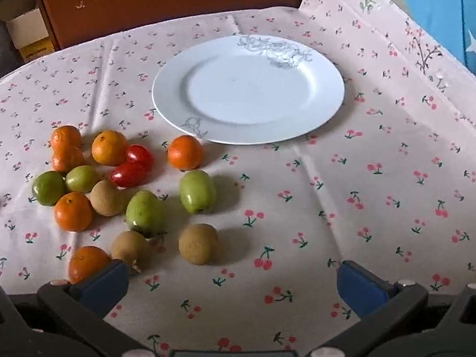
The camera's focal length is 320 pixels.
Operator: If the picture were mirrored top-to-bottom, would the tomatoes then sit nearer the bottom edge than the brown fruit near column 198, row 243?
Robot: yes
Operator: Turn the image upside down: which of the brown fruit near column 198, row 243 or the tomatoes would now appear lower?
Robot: the tomatoes
